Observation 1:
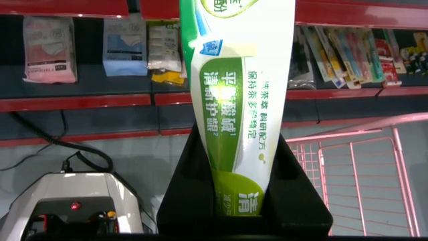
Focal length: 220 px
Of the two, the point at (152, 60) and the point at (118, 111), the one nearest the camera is the point at (152, 60).
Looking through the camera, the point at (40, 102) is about 629 millimetres away.
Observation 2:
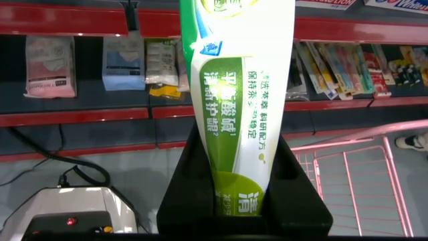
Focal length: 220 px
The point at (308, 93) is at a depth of 794 millimetres.
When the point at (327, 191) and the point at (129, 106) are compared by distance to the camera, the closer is the point at (129, 106).
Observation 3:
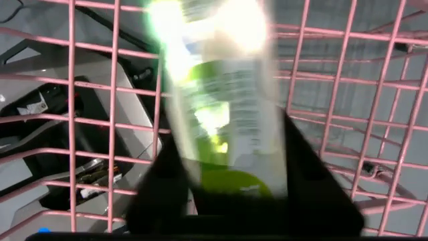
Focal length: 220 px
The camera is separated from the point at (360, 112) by 682 millimetres.
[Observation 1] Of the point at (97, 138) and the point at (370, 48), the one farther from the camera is the point at (97, 138).
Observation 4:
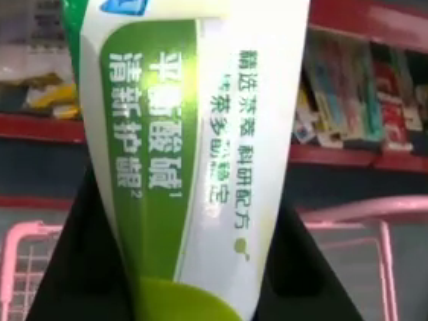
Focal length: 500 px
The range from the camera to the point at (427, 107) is 1176 millimetres.
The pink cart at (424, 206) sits 609 millimetres from the camera.
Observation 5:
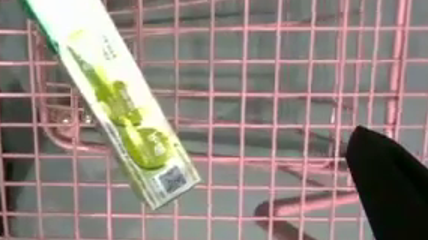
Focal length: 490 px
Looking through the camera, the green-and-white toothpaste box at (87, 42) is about 290 millimetres away.
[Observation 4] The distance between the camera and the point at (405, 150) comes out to 1102 millimetres.
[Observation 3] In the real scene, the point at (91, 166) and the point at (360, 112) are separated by 823 millimetres, point to point.
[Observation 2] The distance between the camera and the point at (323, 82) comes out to 809 millimetres.
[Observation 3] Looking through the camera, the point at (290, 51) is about 661 millimetres away.
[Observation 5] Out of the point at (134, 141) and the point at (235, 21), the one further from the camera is the point at (235, 21).
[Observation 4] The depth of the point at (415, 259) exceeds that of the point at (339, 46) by 674 millimetres.
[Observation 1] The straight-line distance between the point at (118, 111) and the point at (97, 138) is 165 millimetres.
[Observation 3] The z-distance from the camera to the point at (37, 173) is 584 millimetres.
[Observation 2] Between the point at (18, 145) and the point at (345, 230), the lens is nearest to the point at (18, 145).
